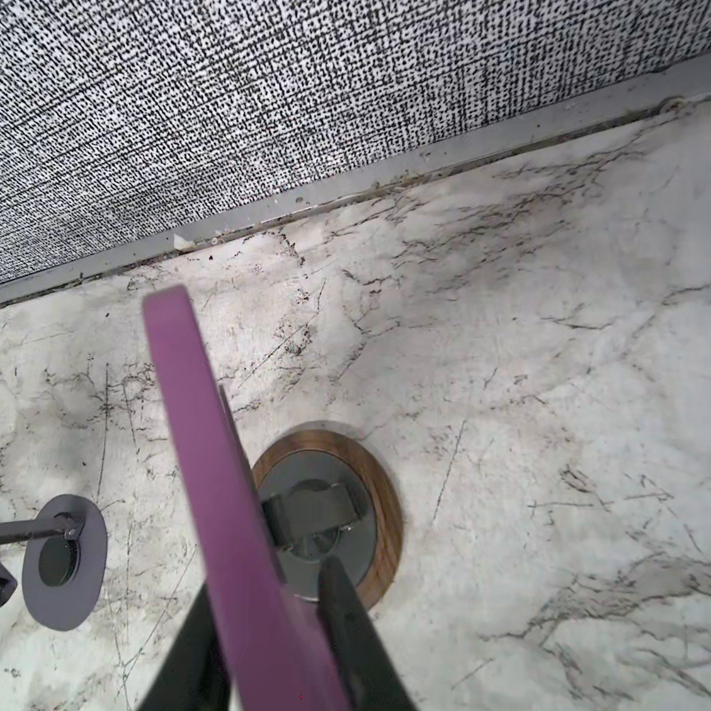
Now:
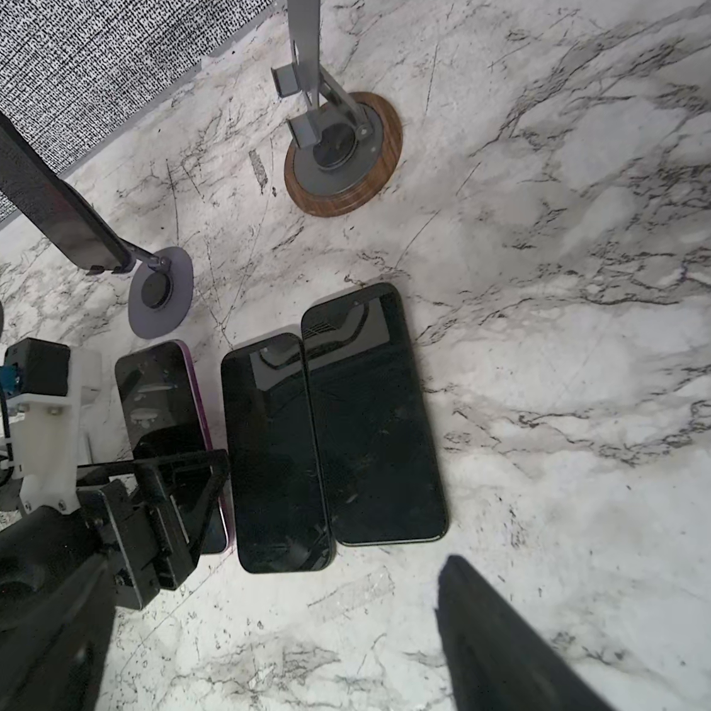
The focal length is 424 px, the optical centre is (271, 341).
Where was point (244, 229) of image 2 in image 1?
[176, 538]
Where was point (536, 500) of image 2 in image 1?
out of view
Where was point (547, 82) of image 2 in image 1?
[607, 590]
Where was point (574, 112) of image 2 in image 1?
[640, 670]
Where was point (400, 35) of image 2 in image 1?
[419, 373]
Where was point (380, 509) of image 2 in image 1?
out of view
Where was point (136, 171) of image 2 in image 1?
[71, 356]
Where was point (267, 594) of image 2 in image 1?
out of view
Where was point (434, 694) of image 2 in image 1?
out of view
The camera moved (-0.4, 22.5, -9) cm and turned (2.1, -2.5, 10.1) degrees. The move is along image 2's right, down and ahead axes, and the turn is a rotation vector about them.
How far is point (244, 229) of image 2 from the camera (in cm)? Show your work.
Same point in image 1: (176, 538)
Lens distortion: small, but non-square pixels can throw off triangulation
Depth: about 36.0 cm
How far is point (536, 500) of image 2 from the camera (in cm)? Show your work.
Same point in image 1: out of view, so can't triangulate
Depth: about 21.7 cm
